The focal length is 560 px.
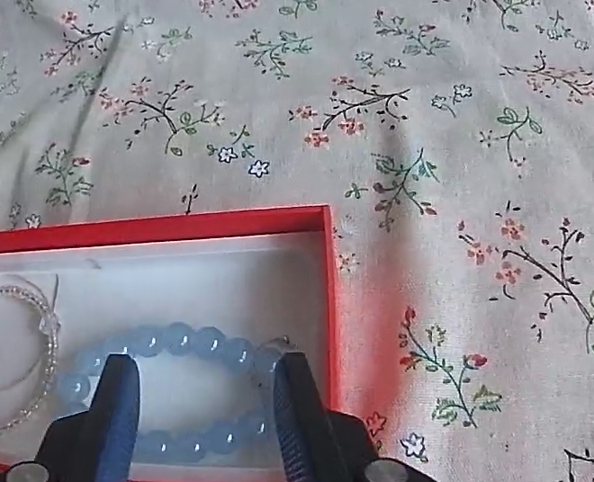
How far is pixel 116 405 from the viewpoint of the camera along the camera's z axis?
3.84 inches

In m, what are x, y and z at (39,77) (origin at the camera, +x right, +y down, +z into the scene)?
(-0.184, -0.120, 0.357)

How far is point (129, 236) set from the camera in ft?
0.661

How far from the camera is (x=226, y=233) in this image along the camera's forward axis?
0.199 m

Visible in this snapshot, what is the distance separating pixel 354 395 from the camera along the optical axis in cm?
21.0

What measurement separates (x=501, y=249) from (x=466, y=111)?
0.245 feet

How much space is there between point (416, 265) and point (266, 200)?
75mm

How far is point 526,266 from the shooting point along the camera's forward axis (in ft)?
0.729

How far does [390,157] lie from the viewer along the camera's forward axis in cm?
25.4

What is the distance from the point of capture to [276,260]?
0.196 metres

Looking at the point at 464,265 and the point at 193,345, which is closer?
the point at 193,345

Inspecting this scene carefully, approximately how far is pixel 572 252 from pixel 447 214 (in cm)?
6.0

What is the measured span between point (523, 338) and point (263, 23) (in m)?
0.246

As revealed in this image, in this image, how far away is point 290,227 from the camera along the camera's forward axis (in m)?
0.194

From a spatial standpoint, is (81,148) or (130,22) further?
(130,22)

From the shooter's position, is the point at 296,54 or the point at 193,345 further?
the point at 296,54

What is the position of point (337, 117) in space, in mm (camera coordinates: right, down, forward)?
(21, -61, 271)
